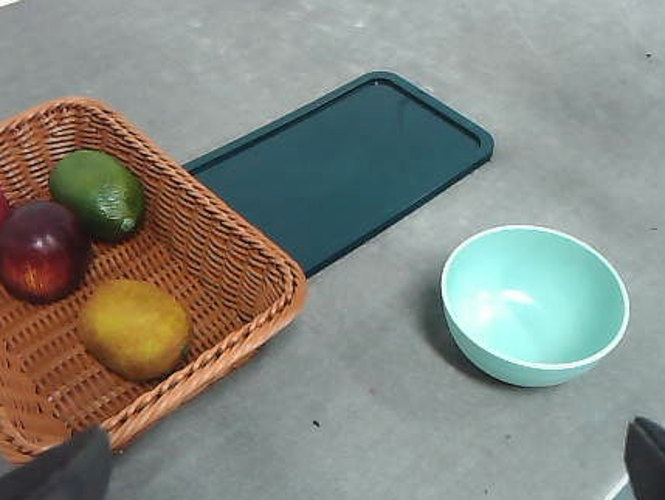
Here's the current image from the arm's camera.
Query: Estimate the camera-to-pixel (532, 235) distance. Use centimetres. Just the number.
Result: 50.2
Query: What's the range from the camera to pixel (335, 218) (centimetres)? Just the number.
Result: 56.8
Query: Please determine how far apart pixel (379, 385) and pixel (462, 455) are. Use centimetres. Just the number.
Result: 7.1
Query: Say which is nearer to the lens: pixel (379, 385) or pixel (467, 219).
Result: pixel (379, 385)
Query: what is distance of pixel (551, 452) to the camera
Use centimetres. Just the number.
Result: 42.7
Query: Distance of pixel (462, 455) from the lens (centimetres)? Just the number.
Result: 42.6
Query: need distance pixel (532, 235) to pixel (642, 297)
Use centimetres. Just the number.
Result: 9.8
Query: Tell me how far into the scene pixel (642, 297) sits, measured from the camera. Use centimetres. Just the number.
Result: 51.1
